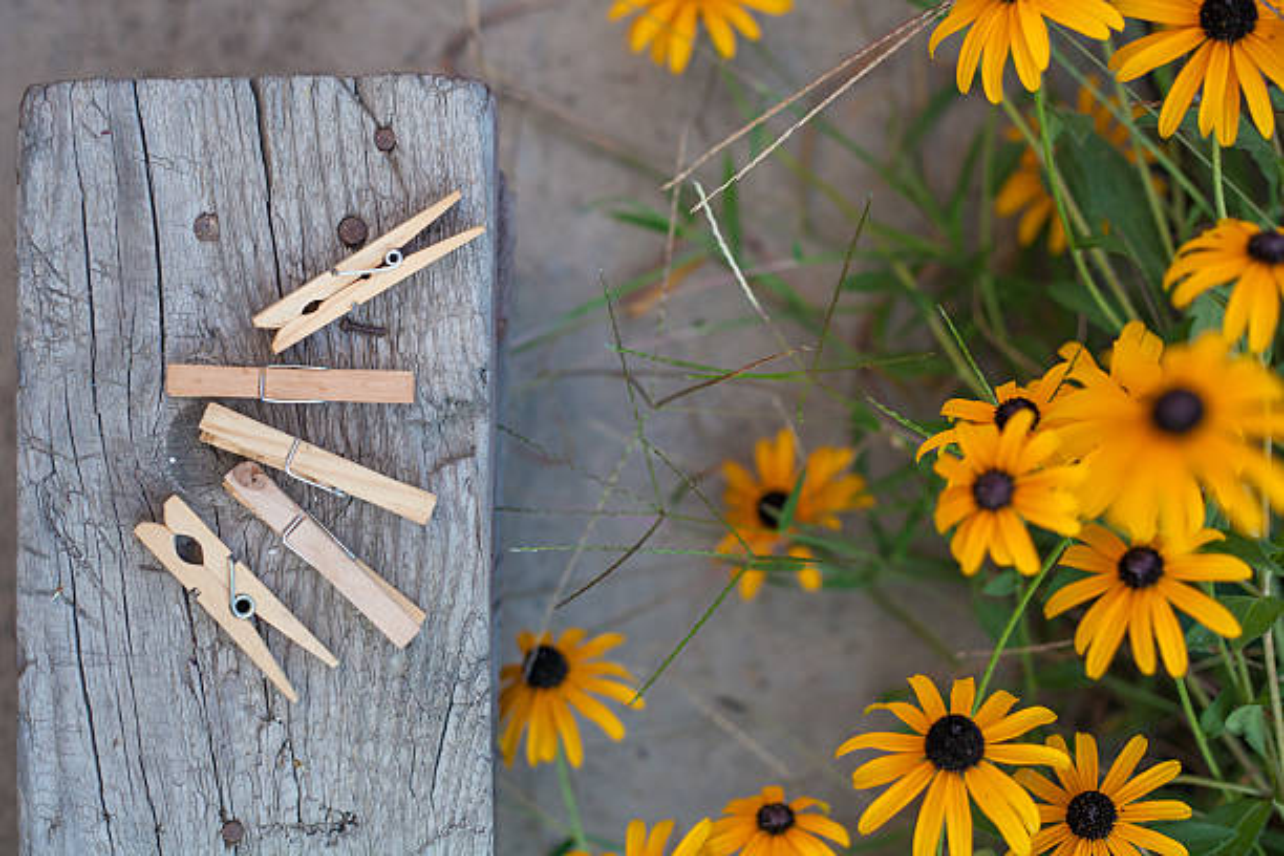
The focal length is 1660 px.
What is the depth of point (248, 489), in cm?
53.0
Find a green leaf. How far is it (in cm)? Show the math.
Position in the image: (1110, 196)
Edges: (1064, 120), (1161, 277)
Apparent size = sqrt((1161 - 1064)**2 + (277 - 120)**2) = 185 px
Physical size ~ 6.5 cm
Depth = focal length * physical size / apparent size = 1660 * 6.5 / 185 = 58.3 cm
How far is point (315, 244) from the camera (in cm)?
53.8
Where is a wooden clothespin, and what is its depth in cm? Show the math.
Position in the image: (290, 384)
Edges: (166, 380), (414, 389)
Apparent size = sqrt((414 - 166)**2 + (389 - 380)**2) = 248 px
Physical size ~ 7.9 cm
Depth = focal length * physical size / apparent size = 1660 * 7.9 / 248 = 52.9 cm
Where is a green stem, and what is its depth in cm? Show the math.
Position in the image: (1060, 204)
Edges: (1006, 99), (1115, 328)
Apparent size = sqrt((1115 - 1006)**2 + (328 - 99)**2) = 254 px
Physical size ~ 7.4 cm
Depth = focal length * physical size / apparent size = 1660 * 7.4 / 254 = 48.4 cm
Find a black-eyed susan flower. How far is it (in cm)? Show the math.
Position in the image: (1144, 594)
Edges: (1045, 613), (1251, 573)
Apparent size = sqrt((1251 - 1045)**2 + (613 - 573)**2) = 210 px
Physical size ~ 6.0 cm
Depth = focal length * physical size / apparent size = 1660 * 6.0 / 210 = 47.4 cm
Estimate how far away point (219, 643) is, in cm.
54.3
